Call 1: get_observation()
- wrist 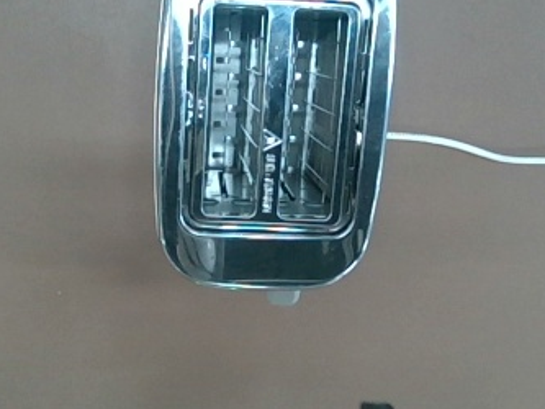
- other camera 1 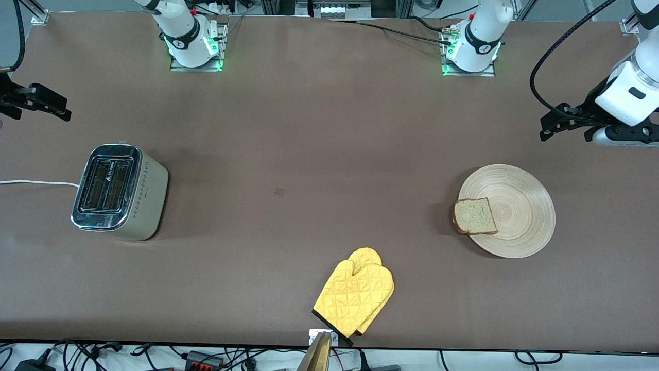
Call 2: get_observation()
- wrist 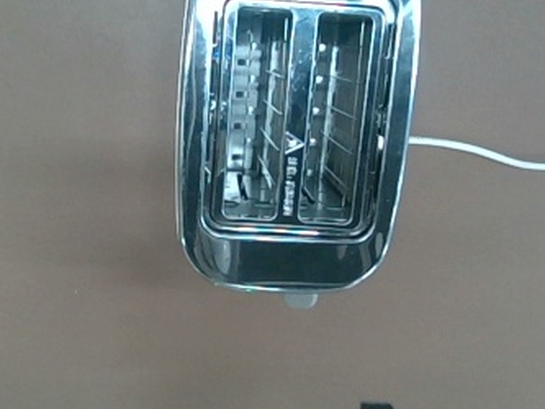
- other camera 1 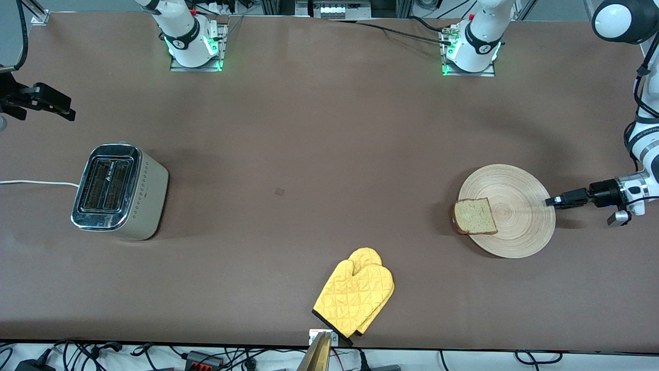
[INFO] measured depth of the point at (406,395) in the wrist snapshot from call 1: 69 centimeters
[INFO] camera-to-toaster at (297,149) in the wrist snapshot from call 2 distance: 43 centimeters
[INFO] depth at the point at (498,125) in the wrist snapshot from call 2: 63 centimeters
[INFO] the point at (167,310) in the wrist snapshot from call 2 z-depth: 64 centimeters
